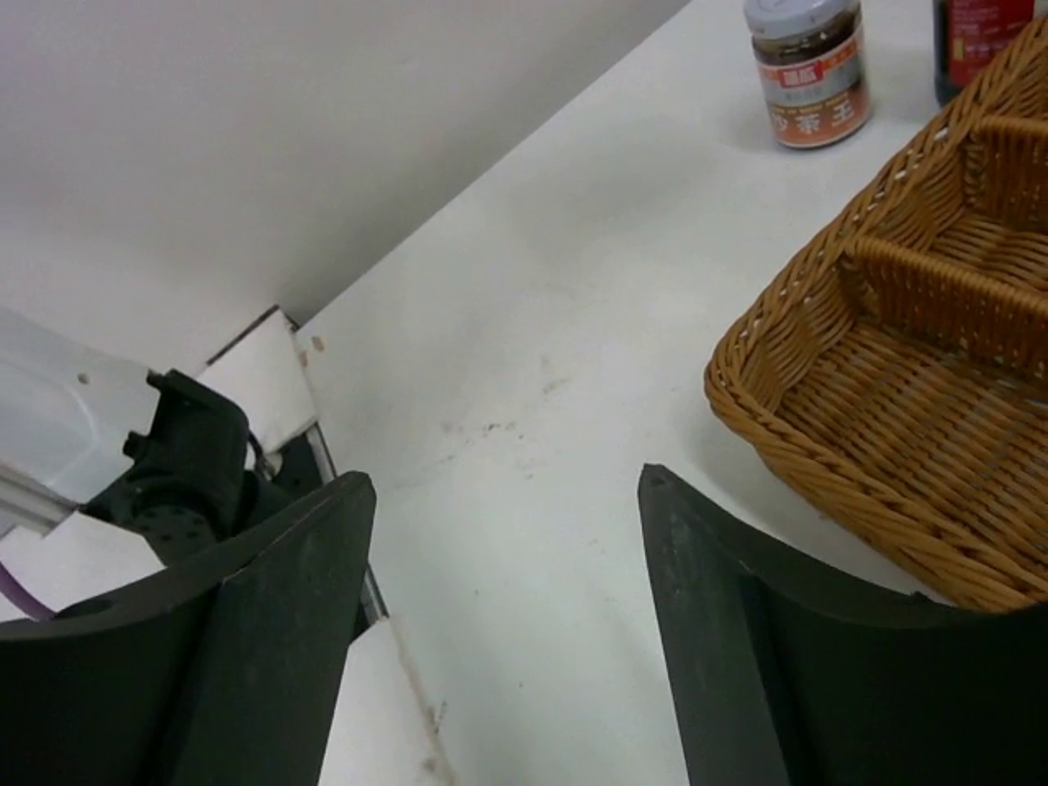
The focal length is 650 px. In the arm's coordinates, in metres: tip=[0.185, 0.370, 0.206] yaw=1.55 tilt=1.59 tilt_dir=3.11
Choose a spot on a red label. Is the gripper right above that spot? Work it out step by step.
Red label: pixel (984, 25)
Going straight down, the gripper lands at: (718, 694)
Gap right in the image ≈ 0.216 m
Gap up in the image ≈ 0.277 m
Image right, in the arm's axes = (cos(yaw), sin(yaw)) = (cos(1.55), sin(1.55)) = (0.021, 1.000)
Image up, in the arm's axes = (-sin(yaw), cos(yaw)) = (-1.000, 0.021)
Move = gap right × image right + gap up × image up = 0.216 × (0.021, 1.000) + 0.277 × (-1.000, 0.021) = (-0.272, 0.222) m
Goal = tip + move = (0.185, 0.370) + (-0.272, 0.222) = (-0.087, 0.592) m
Distance to move = √((-0.272)² + 0.222²) = 0.351 m
Lined up (within 0.02 m)? 0.351 ≥ 0.02, so no
